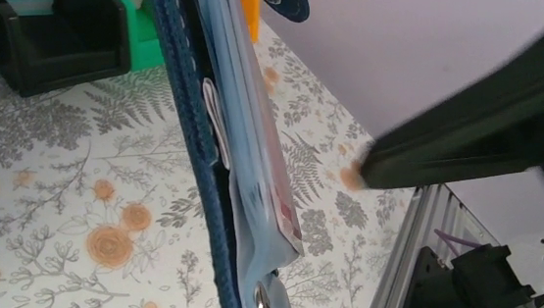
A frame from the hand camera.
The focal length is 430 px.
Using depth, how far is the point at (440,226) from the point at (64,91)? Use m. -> 0.62 m
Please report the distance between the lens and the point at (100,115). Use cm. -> 44 cm
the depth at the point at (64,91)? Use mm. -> 427 mm
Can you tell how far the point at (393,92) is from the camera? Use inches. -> 31 in
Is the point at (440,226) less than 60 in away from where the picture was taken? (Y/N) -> Y
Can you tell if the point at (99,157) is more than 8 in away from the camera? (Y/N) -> Y
